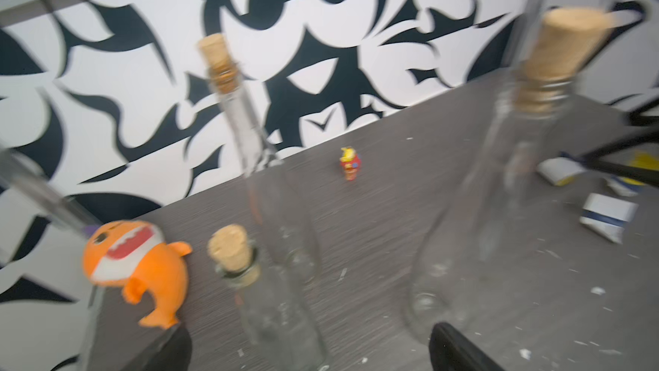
Using the gripper's own axes, the move from the fingertips to the cork at pixel (212, 46) is 7 cm left, 10 cm up and 16 cm forward.
Measured from the fingertips, the bottle at pixel (264, 170) is 19 cm away.
